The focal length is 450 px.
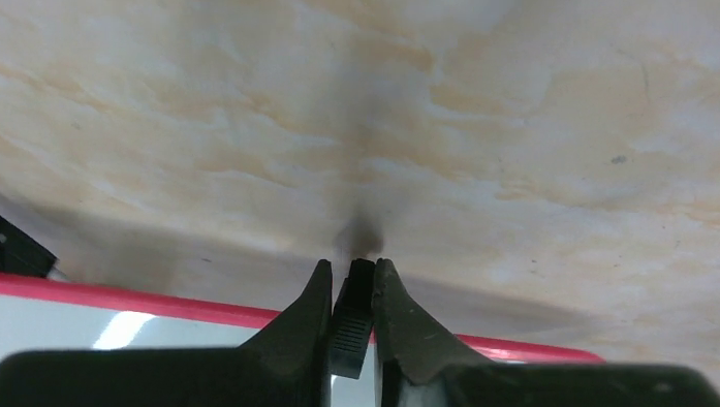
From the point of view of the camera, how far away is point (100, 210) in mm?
167

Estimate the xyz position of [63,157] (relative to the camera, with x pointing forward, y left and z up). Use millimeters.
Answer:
(133, 90, 14)

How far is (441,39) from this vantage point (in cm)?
7.3

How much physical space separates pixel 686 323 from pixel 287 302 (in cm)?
18.0

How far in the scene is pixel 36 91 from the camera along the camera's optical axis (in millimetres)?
105

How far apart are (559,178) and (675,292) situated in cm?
8.2

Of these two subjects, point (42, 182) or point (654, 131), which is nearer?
point (654, 131)

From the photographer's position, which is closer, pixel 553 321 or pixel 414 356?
pixel 414 356

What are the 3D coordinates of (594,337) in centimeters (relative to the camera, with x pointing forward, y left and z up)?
(20.4, -10.8, -6.2)

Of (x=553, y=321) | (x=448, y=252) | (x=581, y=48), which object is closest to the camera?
(x=581, y=48)

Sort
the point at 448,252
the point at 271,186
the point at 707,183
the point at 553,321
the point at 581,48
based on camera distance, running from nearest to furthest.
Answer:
1. the point at 581,48
2. the point at 707,183
3. the point at 271,186
4. the point at 448,252
5. the point at 553,321

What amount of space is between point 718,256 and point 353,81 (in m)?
0.111

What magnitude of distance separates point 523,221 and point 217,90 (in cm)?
8.4

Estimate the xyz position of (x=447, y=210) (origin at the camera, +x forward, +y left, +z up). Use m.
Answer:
(0.123, -0.024, -0.002)

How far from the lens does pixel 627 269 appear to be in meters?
0.136

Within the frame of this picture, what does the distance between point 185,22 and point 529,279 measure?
13.3 centimetres

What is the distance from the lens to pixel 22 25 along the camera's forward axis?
86 mm

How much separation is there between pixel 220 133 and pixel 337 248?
0.219 ft

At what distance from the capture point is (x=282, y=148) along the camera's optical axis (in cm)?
10.9

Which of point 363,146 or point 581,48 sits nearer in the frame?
point 581,48

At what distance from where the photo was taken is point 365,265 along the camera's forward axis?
155mm

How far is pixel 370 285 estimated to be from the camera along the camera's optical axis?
0.149 m

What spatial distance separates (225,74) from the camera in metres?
0.089
